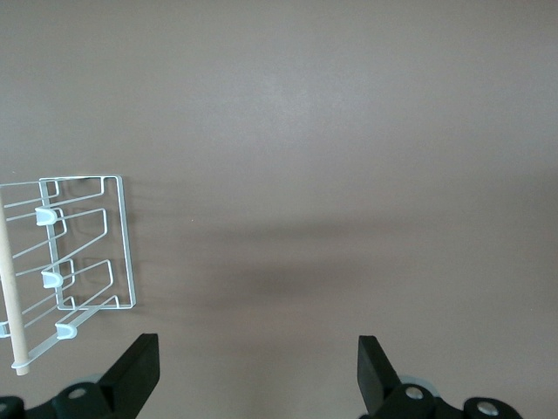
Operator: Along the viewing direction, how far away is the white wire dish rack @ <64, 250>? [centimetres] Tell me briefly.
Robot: Roughly 57.1 cm from the viewpoint.
